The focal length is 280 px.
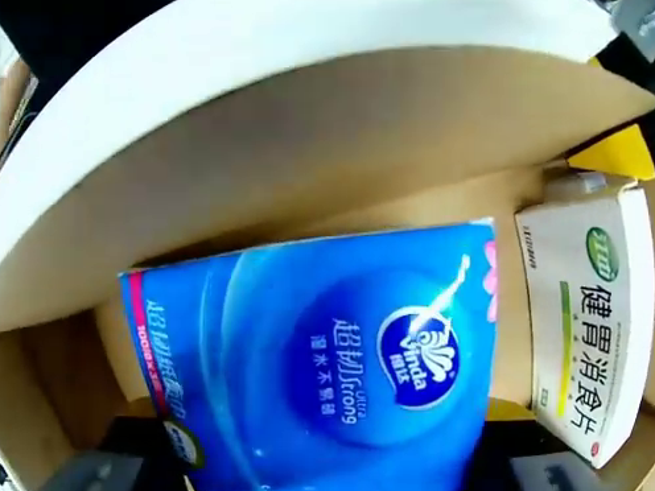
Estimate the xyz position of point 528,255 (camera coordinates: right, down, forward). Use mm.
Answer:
(97, 2, 109)

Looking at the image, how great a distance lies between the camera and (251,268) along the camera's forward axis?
54 mm

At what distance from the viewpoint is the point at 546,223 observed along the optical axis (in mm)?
92

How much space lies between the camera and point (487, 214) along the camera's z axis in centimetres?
11.4

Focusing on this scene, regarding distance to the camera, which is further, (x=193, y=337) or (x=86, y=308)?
(x=86, y=308)

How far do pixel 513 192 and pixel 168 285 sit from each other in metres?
0.146

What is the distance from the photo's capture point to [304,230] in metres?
0.113

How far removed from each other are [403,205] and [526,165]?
7.4 cm

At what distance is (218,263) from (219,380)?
0.086 ft

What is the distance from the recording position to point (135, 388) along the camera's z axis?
108 mm

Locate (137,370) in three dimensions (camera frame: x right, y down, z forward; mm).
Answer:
(-98, 62, 108)

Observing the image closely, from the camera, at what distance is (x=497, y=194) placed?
11.5 cm

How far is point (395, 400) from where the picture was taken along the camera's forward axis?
5.2cm

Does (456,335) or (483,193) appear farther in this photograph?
(483,193)

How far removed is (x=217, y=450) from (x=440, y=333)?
0.194 ft

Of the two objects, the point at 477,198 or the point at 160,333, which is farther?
the point at 477,198

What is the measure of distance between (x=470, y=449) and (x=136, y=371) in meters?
0.149

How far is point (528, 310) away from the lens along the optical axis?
112 mm

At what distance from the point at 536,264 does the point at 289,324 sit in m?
0.117

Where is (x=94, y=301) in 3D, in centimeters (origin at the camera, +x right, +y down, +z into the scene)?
(-11.2, 2.4, 9.7)

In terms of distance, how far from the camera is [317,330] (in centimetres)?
5.3
